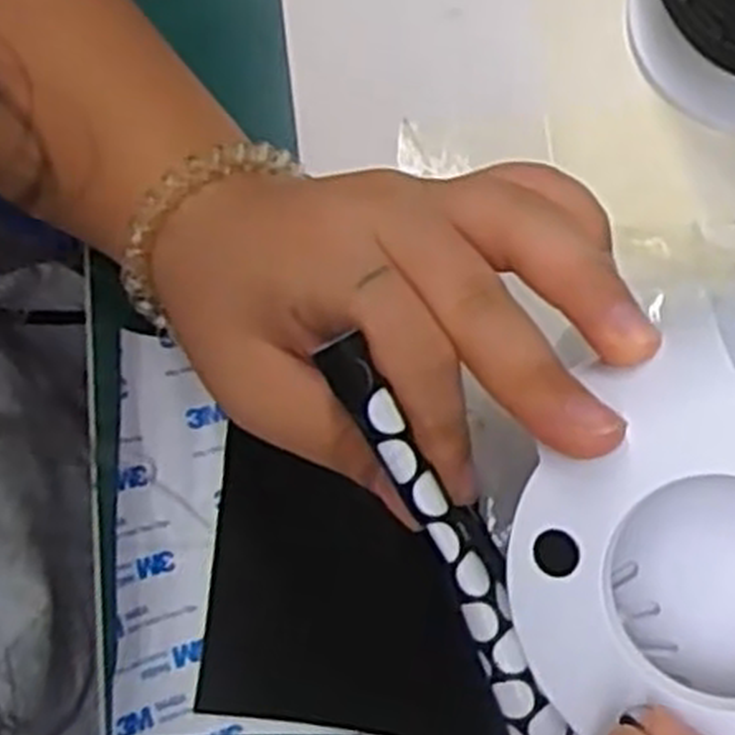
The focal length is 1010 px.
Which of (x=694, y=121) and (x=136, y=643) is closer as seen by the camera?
(x=136, y=643)

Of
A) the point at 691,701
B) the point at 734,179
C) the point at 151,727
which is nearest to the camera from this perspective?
the point at 691,701

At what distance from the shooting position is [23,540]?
1.039 feet

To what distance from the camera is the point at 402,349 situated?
211 mm

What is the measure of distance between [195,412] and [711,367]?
0.18m

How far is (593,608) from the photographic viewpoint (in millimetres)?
206

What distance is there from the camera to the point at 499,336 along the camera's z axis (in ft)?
0.69

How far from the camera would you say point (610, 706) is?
0.21 metres

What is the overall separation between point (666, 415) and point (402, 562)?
5.51 inches

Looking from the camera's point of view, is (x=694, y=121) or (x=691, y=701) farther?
(x=694, y=121)

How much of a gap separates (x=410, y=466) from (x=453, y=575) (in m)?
0.03

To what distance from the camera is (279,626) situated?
12.39 inches

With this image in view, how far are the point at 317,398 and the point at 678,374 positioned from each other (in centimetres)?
8.2

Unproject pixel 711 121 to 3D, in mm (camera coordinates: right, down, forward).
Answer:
(115, -82, 336)

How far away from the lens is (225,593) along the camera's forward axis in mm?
317

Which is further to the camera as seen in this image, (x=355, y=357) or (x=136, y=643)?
(x=136, y=643)

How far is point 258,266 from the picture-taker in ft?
0.76

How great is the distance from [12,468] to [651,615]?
21.2cm

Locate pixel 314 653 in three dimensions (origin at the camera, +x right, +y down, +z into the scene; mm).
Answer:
(-16, 88, 312)

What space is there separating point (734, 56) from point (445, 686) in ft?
0.68

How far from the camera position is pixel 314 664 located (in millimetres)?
311

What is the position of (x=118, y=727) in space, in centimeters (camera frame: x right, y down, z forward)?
(-7.2, 10.4, 29.5)

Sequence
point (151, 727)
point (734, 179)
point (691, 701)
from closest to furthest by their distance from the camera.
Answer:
point (691, 701) < point (151, 727) < point (734, 179)
